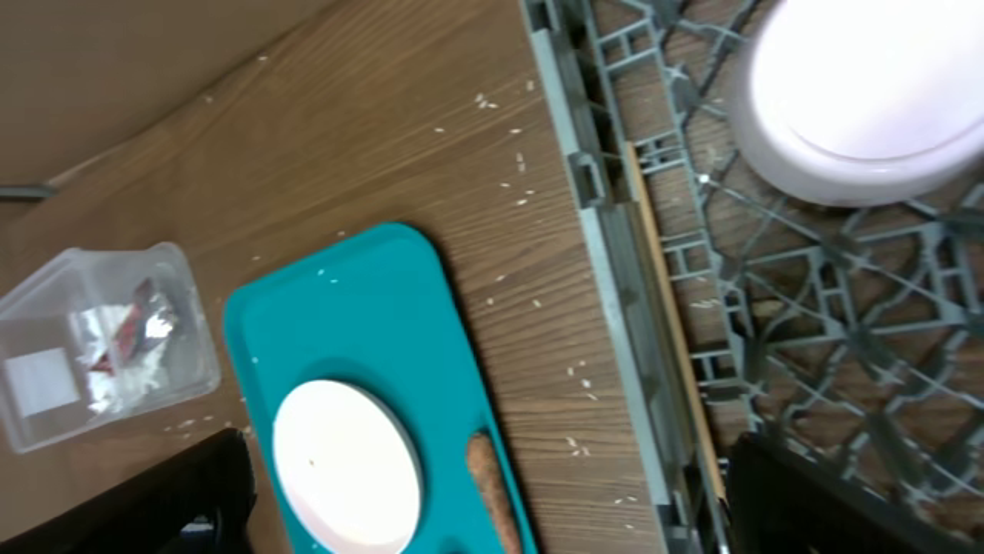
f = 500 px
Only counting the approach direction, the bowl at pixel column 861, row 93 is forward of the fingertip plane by 5.6 inches.
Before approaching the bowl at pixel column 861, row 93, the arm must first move 6.0 inches to the right and 2.2 inches up.
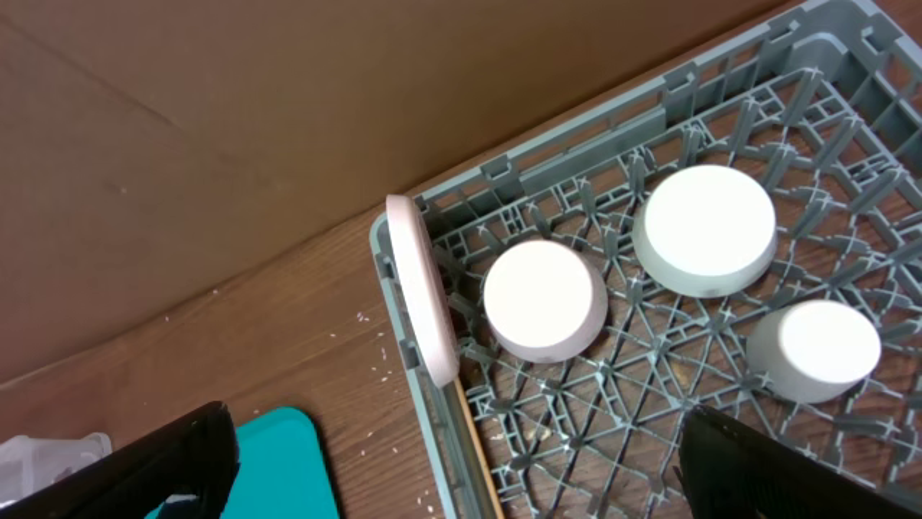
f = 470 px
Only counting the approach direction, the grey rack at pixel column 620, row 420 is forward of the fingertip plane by 10.3 inches.
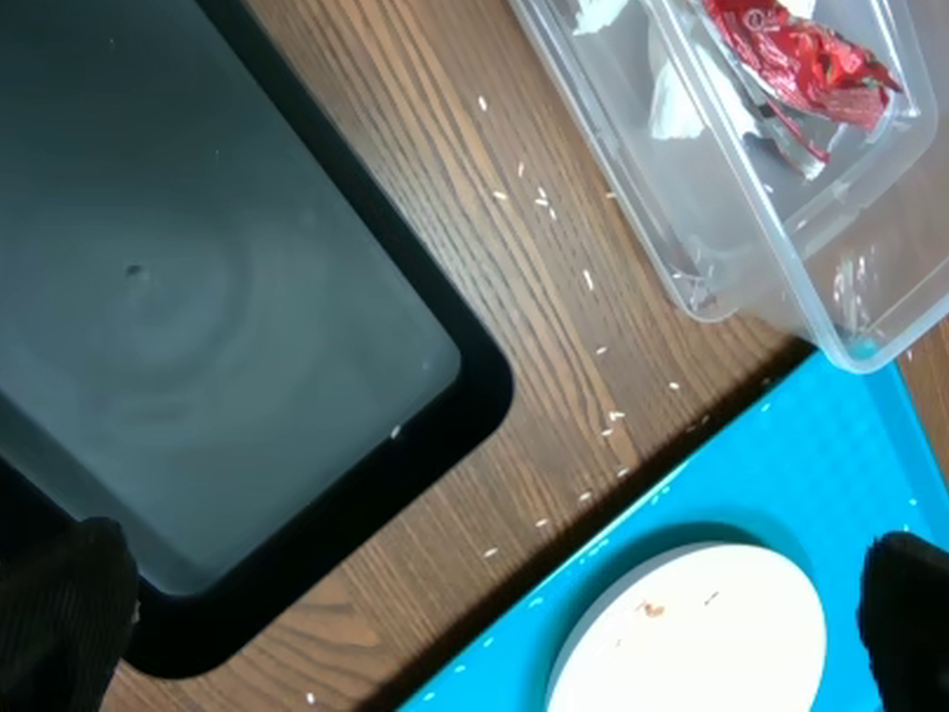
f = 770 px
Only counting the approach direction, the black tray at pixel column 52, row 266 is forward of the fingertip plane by 7.4 inches.
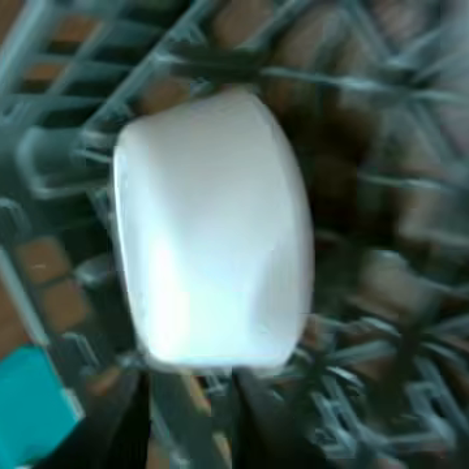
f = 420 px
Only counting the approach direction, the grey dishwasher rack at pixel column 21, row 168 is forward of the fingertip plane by 8.0 inches.
